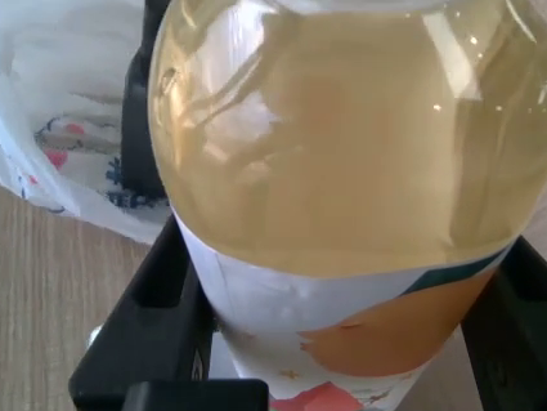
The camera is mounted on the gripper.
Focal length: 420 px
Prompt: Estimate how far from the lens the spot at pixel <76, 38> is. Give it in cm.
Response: approximately 32.8 cm

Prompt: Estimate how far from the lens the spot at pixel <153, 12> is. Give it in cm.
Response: approximately 22.3 cm

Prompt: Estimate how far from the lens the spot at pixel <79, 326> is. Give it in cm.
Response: approximately 24.6 cm

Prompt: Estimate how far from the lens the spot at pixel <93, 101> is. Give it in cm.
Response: approximately 32.7 cm

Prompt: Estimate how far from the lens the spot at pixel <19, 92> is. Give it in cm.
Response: approximately 28.6 cm

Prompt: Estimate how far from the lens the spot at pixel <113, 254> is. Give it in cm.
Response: approximately 27.8 cm

